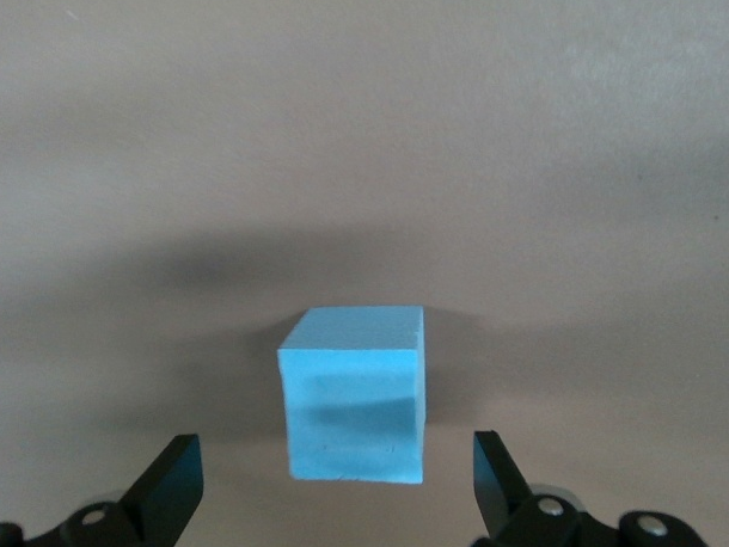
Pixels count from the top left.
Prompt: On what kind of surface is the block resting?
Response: A plain greyish-beige surface

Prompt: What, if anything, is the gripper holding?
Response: Nothing

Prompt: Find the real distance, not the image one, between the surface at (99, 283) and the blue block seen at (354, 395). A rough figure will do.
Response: 0.17 meters

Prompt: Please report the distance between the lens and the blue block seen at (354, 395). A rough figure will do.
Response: 0.17 meters

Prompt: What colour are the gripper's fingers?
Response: Black

